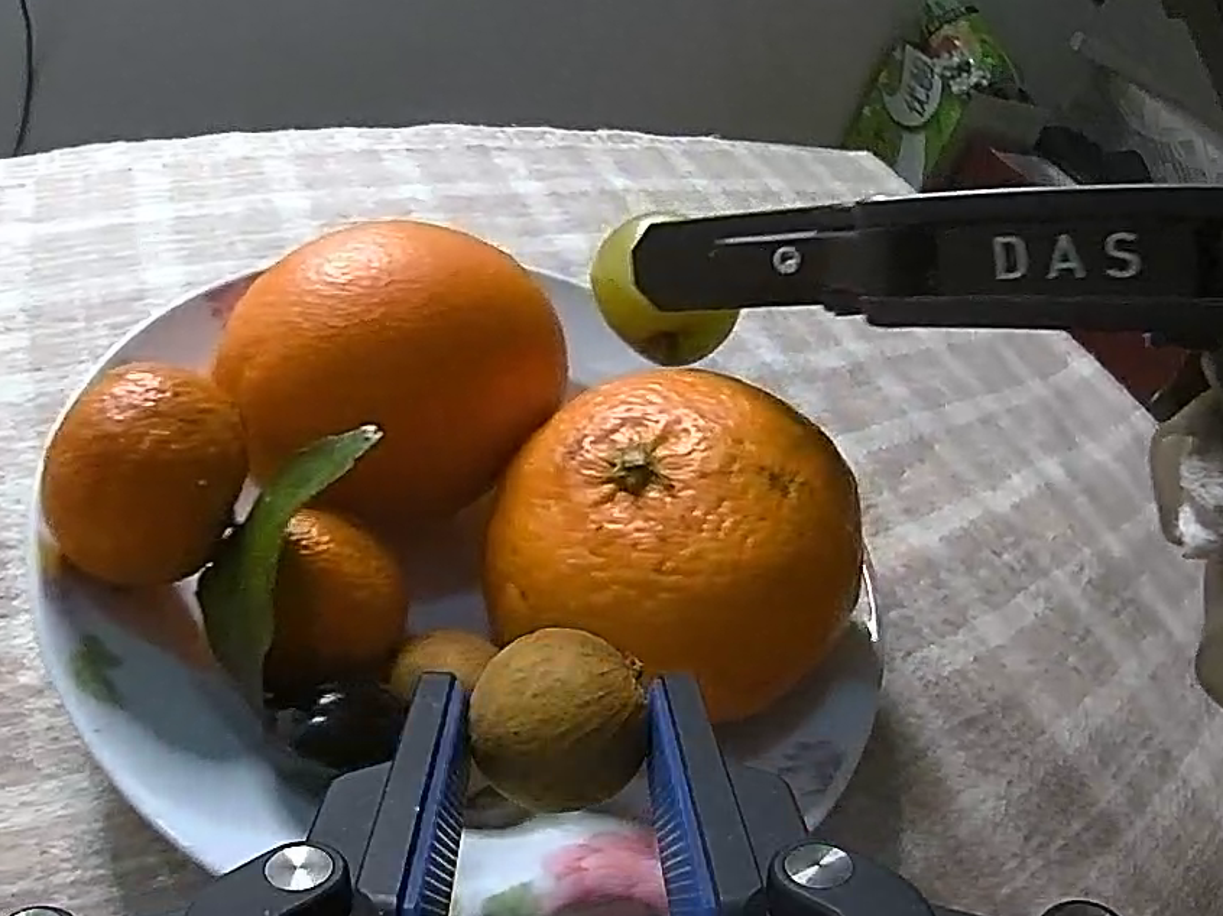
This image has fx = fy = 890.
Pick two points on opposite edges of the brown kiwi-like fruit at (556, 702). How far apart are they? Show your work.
Real span ≈ 2.6 cm
Edge pixels: (554, 627), (559, 812)
Span in the image = √((559 - 554)² + (812 - 627)²) = 185 px
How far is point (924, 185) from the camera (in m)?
0.848
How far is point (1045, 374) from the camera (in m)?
0.362
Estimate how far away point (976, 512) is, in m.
0.275
